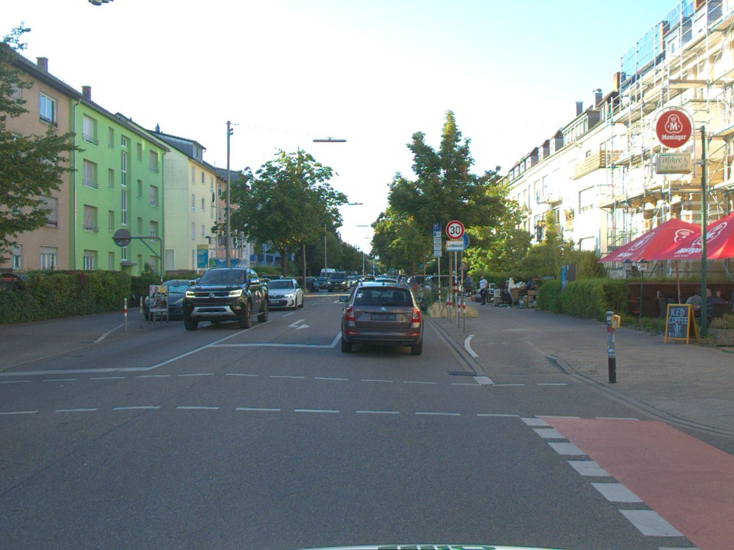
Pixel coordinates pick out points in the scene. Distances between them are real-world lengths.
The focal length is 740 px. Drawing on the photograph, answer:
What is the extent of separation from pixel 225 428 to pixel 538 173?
62.0 m

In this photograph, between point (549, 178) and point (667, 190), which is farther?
point (549, 178)

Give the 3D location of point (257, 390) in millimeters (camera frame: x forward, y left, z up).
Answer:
(10026, 1474, -1478)

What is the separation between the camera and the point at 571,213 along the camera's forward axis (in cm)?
4884

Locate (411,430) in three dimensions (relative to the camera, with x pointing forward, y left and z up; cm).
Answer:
(748, -45, -150)

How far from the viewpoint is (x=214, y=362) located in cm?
1339

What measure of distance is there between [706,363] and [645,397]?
3.60 metres

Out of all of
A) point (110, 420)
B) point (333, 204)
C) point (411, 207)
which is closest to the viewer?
point (110, 420)

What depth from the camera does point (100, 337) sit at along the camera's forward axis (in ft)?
64.5

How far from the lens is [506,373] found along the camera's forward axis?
1309 cm

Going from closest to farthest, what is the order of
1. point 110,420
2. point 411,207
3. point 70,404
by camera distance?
point 110,420 < point 70,404 < point 411,207

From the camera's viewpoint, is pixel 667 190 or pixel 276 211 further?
pixel 276 211

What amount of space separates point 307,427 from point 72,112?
141ft

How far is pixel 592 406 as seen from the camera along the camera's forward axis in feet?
30.7

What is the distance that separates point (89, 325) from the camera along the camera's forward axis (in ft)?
79.4

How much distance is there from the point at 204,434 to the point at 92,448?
104cm

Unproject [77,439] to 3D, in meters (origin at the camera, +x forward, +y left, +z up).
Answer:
(7.00, 2.68, -1.46)

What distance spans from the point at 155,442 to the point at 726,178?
28.4 meters

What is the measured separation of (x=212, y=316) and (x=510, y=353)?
33.1 ft

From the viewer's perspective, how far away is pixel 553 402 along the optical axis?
9620mm

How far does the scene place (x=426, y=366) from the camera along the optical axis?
44.6ft

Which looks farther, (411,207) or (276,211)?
(276,211)

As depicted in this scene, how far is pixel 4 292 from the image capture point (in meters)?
23.3
